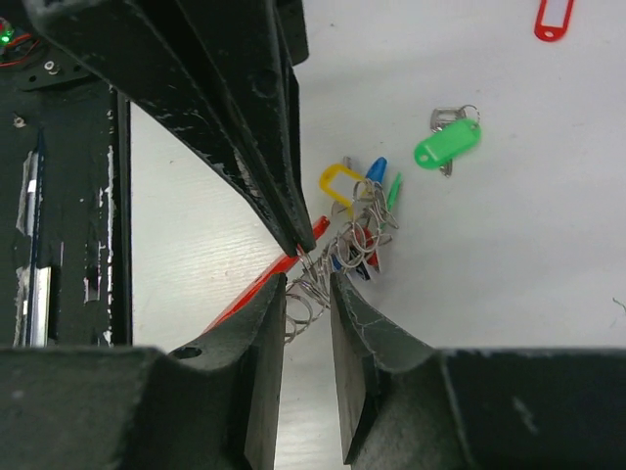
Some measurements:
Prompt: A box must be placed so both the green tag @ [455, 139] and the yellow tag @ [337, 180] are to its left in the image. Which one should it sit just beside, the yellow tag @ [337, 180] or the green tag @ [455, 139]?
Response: The green tag.

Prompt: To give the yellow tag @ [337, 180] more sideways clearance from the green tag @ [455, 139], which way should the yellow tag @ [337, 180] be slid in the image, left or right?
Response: Left.

